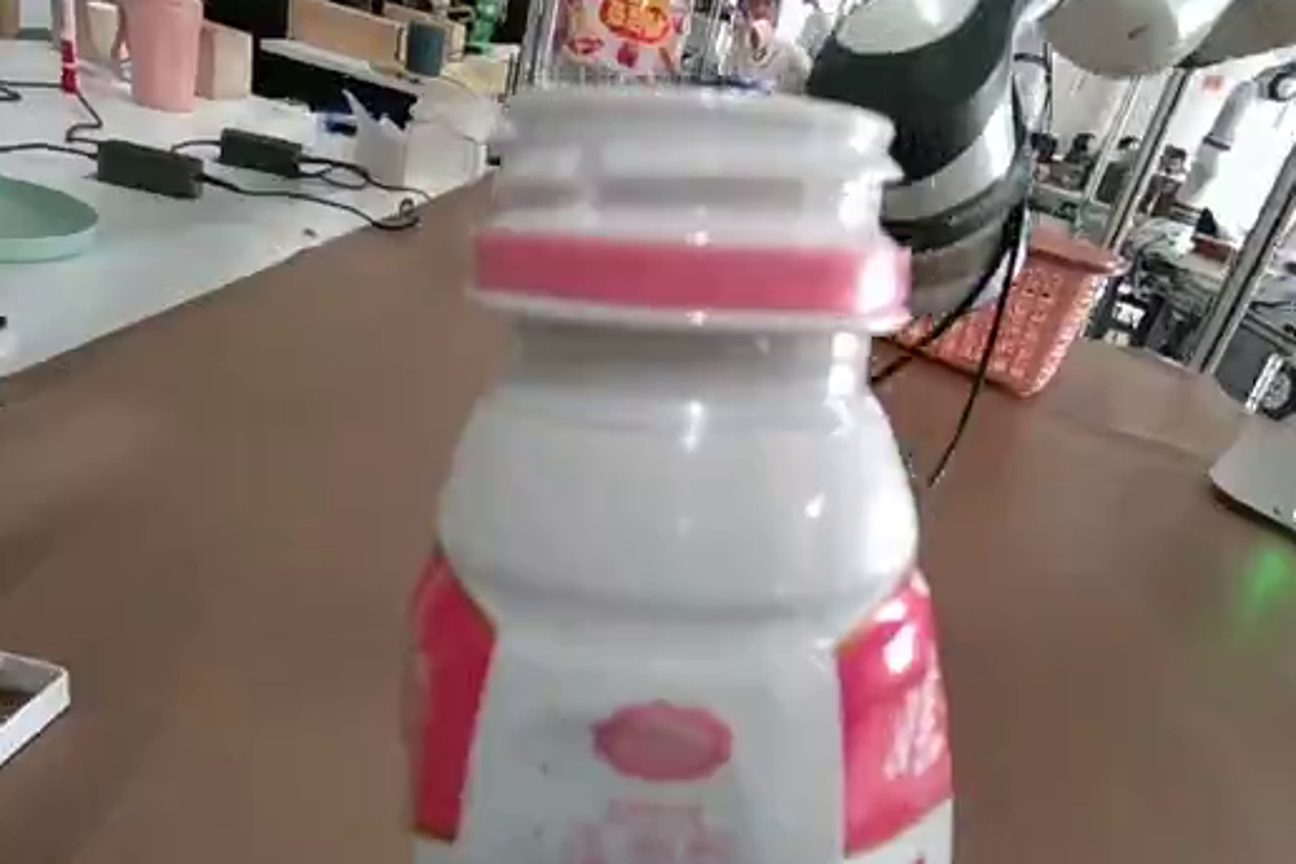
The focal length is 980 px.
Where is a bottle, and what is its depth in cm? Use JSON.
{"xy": [681, 644], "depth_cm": 7.6}
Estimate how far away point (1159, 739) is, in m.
0.548
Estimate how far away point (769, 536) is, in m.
0.076
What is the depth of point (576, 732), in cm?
7.7
